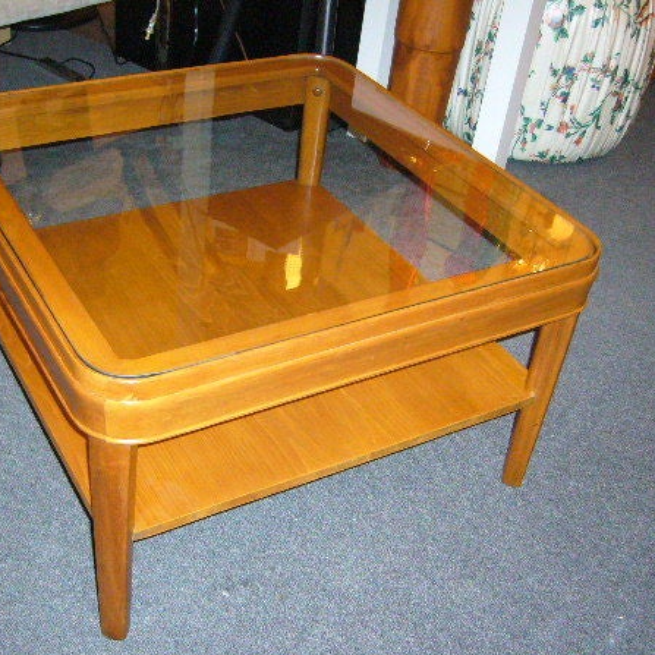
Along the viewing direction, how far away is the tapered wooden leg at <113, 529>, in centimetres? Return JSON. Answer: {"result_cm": 169.8}
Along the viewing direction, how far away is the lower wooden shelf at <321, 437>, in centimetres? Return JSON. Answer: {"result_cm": 191.3}
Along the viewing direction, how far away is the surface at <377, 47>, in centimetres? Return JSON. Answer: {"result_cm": 281.7}
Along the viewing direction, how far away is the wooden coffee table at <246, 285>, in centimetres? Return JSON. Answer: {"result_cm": 200.5}
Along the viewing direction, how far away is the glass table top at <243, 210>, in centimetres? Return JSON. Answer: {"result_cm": 220.4}
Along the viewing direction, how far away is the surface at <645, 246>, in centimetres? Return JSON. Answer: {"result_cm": 277.8}
